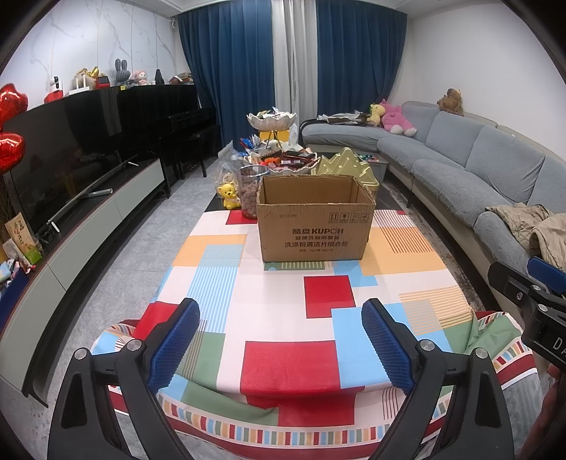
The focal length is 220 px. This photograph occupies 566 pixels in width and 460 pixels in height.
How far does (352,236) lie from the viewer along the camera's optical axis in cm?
44.0

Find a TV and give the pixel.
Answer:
[71,156]

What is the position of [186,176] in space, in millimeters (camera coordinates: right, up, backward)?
(-1080, 744, -2268)

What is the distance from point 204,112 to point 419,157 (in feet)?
7.376

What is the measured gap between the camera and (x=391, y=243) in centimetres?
53.1

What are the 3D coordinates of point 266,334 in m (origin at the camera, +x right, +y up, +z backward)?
(-0.024, -0.161, -0.351)

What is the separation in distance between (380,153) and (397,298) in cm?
191.5

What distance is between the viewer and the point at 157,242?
1.268 meters

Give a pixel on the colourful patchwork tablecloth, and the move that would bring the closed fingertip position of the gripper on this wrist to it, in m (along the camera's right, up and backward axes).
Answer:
(269, 311), offset (-0.021, -0.097, -0.259)

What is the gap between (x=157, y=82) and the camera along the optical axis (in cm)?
149.5

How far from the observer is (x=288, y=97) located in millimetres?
2314

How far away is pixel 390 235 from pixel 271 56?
8.864 ft

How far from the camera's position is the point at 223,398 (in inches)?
10.29

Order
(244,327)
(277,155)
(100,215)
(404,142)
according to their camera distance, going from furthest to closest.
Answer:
(404,142) → (100,215) → (277,155) → (244,327)

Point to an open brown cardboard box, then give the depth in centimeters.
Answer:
(315, 223), 42.1 centimeters

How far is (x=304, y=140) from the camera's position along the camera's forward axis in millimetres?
1998

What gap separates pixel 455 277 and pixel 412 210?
70.0cm

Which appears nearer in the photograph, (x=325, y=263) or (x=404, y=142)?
(x=325, y=263)

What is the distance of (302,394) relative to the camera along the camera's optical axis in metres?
0.267

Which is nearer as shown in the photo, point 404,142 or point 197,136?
point 404,142
